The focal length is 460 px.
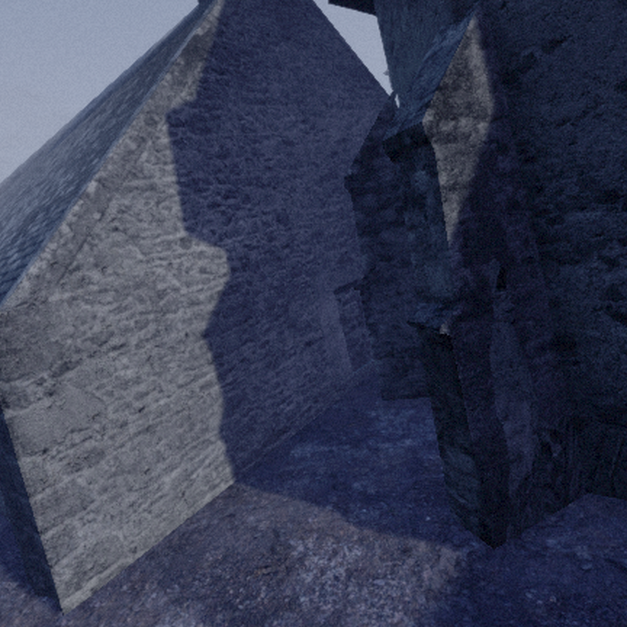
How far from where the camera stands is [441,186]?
4297mm

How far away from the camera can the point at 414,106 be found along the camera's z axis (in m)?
4.47

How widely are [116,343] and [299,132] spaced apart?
18.7 feet

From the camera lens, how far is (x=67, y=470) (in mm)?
5143

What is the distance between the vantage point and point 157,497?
6055mm

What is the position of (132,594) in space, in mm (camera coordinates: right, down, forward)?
(-1996, 3036, 5210)

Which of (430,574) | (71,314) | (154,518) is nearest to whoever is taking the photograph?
(430,574)

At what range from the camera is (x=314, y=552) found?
5298 mm

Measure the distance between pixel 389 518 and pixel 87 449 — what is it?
355 centimetres

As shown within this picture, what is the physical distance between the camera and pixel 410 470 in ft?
21.2

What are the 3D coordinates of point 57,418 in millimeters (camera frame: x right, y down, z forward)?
(-2870, 1159, 5067)

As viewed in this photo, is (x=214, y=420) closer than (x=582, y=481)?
No

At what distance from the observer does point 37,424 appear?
4892 mm

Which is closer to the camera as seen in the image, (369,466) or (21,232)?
(369,466)

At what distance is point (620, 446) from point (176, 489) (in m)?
5.12

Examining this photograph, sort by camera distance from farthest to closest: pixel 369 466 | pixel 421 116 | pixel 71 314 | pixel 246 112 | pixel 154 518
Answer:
pixel 246 112
pixel 369 466
pixel 154 518
pixel 71 314
pixel 421 116

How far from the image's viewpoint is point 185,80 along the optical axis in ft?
22.3

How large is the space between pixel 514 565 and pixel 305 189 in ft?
22.3

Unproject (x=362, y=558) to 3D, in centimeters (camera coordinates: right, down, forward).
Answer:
(47, 247, 508)

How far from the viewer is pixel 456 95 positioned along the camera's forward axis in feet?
14.1

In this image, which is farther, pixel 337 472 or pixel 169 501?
pixel 337 472

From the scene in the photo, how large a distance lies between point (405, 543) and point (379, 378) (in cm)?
384

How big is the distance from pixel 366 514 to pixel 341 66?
918cm
